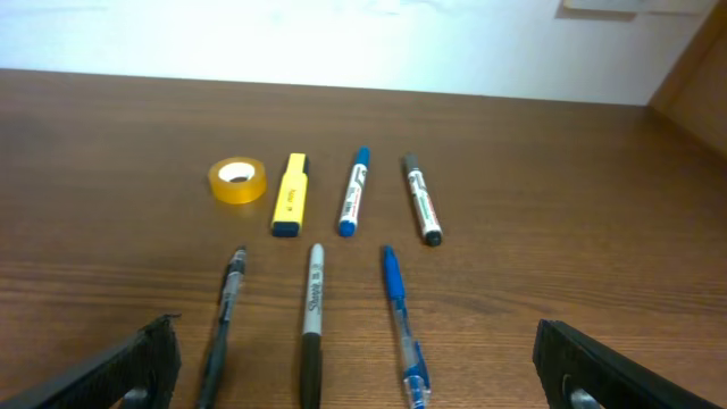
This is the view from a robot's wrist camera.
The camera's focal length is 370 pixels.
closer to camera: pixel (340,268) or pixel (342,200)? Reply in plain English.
Pixel (340,268) is closer to the camera.

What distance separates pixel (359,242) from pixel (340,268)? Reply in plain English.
Around 3.6 centimeters, point to point.

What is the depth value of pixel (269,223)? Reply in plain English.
It's about 34.2 centimeters away.

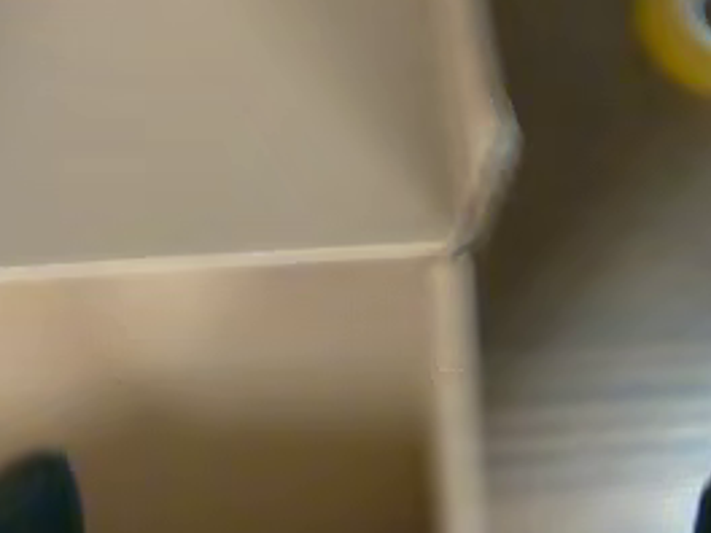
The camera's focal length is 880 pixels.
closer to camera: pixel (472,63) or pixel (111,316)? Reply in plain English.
Pixel (472,63) is closer to the camera.

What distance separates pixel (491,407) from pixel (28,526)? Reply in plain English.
Around 23.1 centimeters, point to point.

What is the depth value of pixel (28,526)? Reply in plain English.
It's about 8.7 centimeters away.

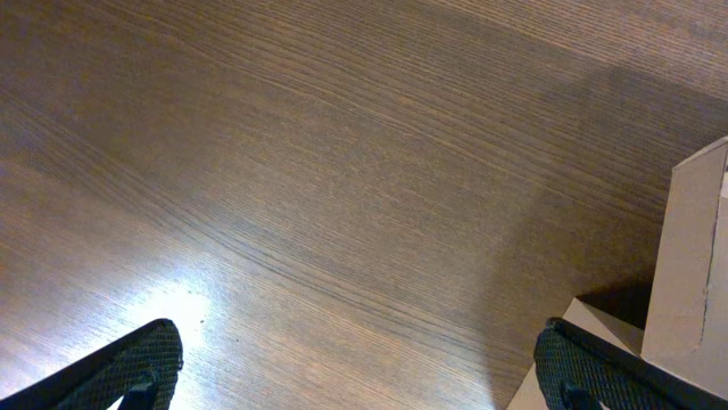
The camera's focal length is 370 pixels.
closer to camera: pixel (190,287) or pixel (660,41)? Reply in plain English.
Pixel (660,41) is closer to the camera.

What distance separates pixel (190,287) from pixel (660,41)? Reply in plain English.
Around 45.7 centimeters, point to point.

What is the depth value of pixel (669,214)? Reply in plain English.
It's about 23.4 centimeters away.

